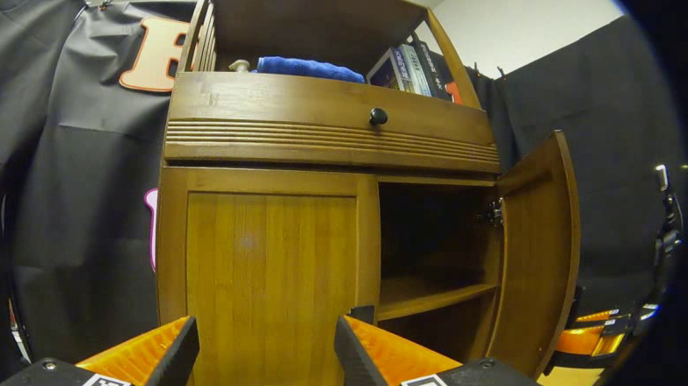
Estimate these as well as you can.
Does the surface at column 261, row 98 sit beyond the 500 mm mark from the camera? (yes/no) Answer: no
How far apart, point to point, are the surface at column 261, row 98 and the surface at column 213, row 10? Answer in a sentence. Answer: A string stretched from the surface at column 261, row 98 to the surface at column 213, row 10 would measure 482 mm.
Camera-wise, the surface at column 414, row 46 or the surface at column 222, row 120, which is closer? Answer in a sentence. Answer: Of the surface at column 414, row 46 and the surface at column 222, row 120, the camera is closer to the surface at column 222, row 120.
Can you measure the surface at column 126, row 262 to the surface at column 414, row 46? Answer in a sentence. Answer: The actual distance between the surface at column 126, row 262 and the surface at column 414, row 46 is close to 962 mm.
